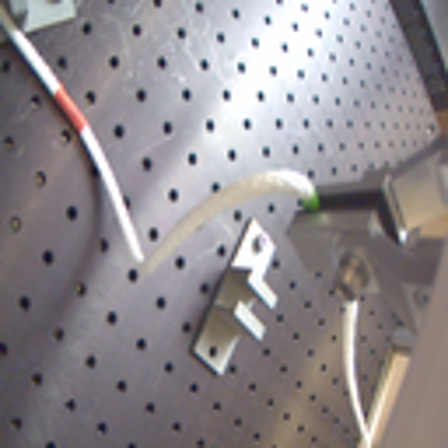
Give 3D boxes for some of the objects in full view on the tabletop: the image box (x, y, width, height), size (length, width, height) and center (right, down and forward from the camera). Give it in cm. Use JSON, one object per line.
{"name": "silver metal bracket", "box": [192, 220, 84, 154], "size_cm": [8.8, 3.3, 2.9], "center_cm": [1.6, 4.1, 26.7]}

